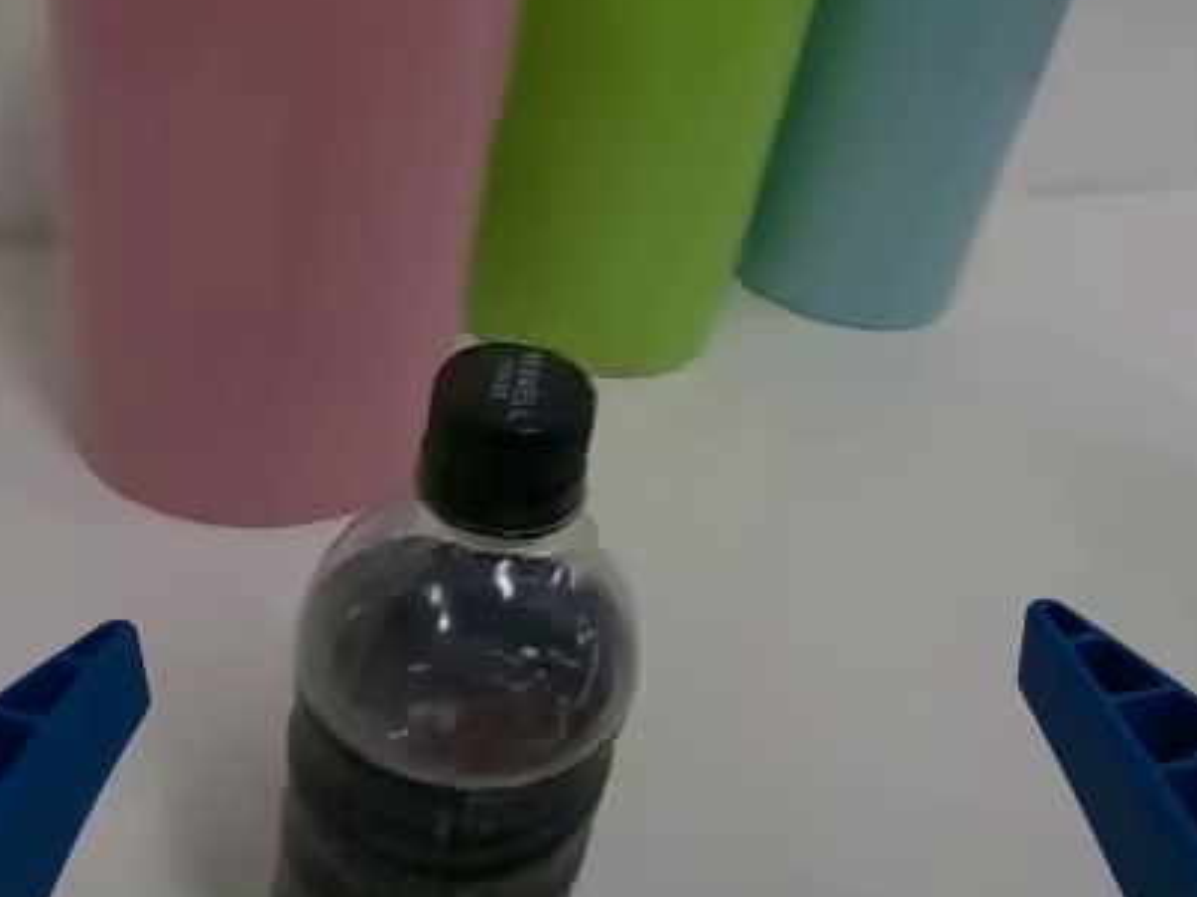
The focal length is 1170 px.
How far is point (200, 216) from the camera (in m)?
0.365
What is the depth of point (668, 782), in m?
0.361
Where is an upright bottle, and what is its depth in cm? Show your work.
Location: (451, 758)
Opposite edges: (289, 712), (615, 743)
Size in the image = sqrt((615 - 289)^2 + (743 - 712)^2) = 327 px
Actual size: about 6.4 cm
Depth = focal length * actual size / size in the image = 1170 * 6.4 / 327 = 22.9 cm
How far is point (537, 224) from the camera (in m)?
0.530
